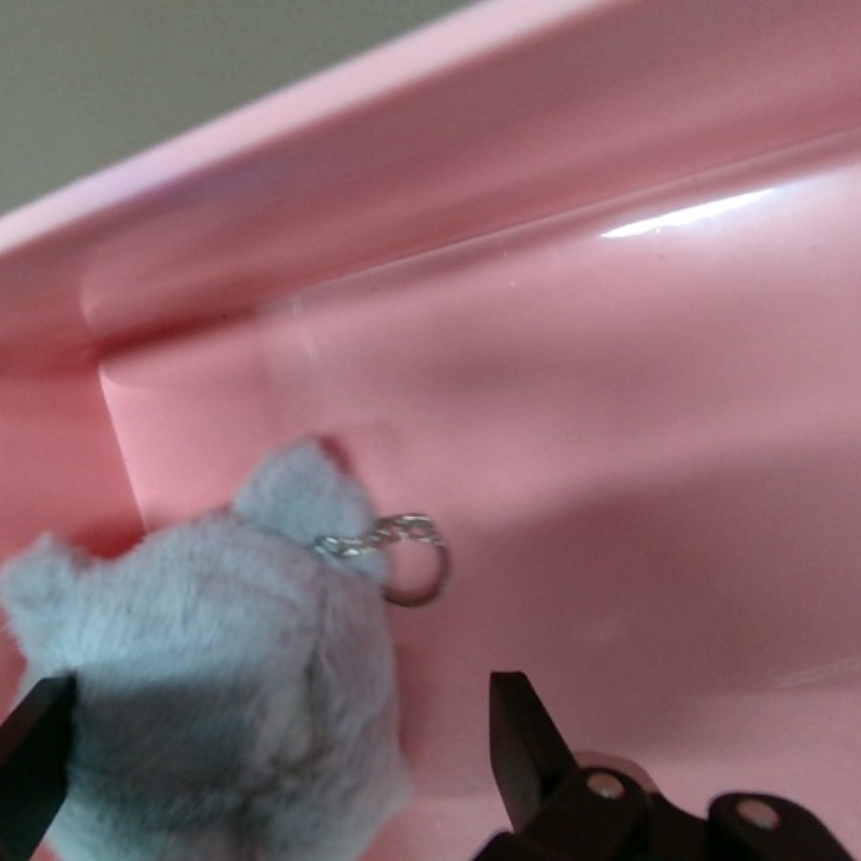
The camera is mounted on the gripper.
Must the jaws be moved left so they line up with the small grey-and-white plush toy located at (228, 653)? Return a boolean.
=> True
